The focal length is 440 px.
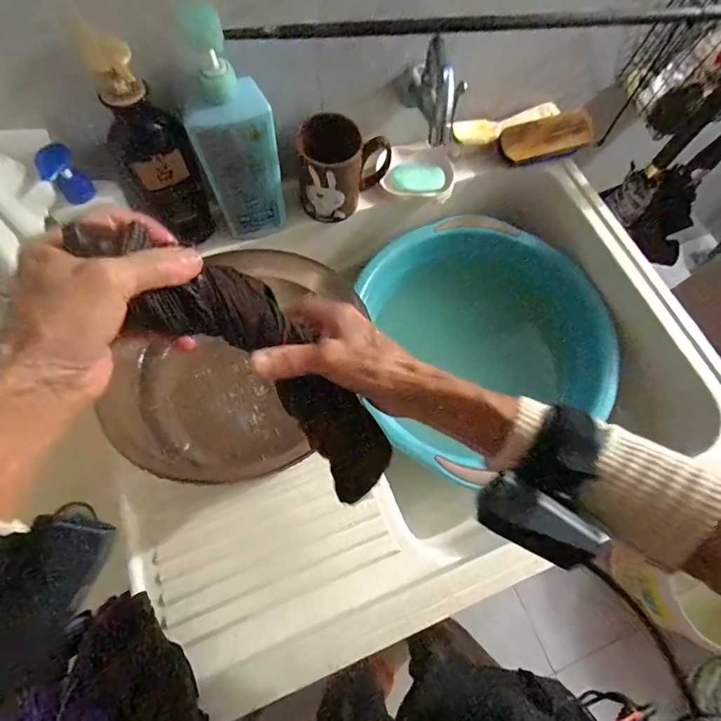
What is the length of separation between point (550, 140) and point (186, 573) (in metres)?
0.740

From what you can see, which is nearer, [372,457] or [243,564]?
[372,457]

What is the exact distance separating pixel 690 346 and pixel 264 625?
59.9cm

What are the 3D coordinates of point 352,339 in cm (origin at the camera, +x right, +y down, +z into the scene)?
(-0.5, -1.5, 29.7)

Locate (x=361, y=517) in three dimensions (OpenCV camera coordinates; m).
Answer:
(0.001, 0.181, 0.502)

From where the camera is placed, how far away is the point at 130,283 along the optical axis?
0.745 feet

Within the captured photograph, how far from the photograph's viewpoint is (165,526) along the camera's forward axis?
1.646 feet

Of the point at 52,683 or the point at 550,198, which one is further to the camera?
the point at 550,198

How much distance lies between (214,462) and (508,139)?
1.926 feet

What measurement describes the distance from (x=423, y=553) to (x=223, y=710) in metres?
0.235

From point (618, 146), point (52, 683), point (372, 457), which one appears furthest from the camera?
point (618, 146)

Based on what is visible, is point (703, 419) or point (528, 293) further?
point (528, 293)

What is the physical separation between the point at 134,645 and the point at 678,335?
70.6 centimetres

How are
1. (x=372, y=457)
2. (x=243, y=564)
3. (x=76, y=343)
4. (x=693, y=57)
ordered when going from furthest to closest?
1. (x=693, y=57)
2. (x=243, y=564)
3. (x=372, y=457)
4. (x=76, y=343)

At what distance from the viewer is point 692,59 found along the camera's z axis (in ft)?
1.975

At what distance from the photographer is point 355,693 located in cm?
39.5

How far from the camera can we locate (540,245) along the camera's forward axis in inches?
26.10

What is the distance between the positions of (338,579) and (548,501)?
283mm

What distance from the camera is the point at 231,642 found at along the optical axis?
0.432m

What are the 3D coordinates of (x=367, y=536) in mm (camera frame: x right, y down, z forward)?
(8, 198, 490)

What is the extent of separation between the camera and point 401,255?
66.7 cm

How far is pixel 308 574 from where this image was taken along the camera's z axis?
473 millimetres

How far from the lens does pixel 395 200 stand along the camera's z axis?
626 mm
